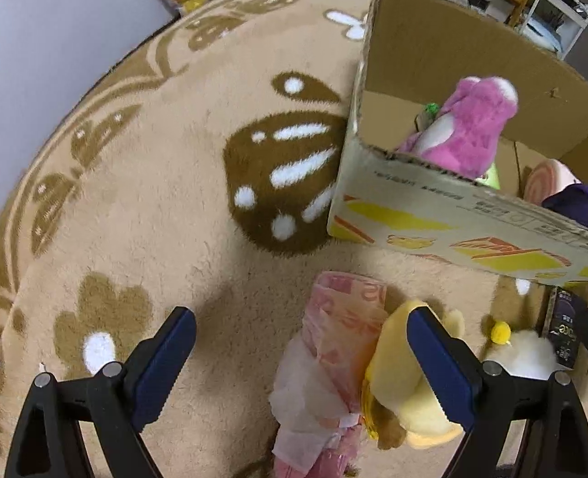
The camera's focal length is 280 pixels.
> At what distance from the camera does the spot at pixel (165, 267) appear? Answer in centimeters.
Depth: 18.1cm.
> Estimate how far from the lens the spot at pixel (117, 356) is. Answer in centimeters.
Roughly 16.1cm.
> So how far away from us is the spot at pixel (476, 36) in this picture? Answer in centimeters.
Looks like 12.6cm.
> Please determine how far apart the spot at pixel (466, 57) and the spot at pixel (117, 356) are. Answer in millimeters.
About 336mm, straight-line.
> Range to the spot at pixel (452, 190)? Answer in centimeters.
It's 8.8cm away.
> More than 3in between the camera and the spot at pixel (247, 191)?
yes
